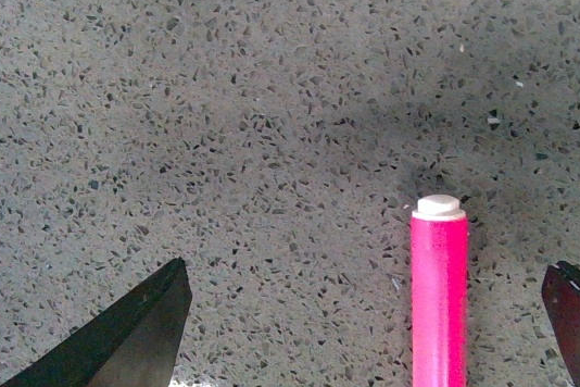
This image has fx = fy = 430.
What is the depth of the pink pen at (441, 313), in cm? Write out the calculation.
Physical size ≈ 1.5 cm
Edges: (413, 313), (466, 313)
Apparent size = 466 − 413 = 53 px
Distance = focal length × physical size / apparent size = 430 × 1.5 / 53 = 12.2 cm
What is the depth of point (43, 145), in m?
0.153
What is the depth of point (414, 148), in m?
0.130
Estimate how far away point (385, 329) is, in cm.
13.5
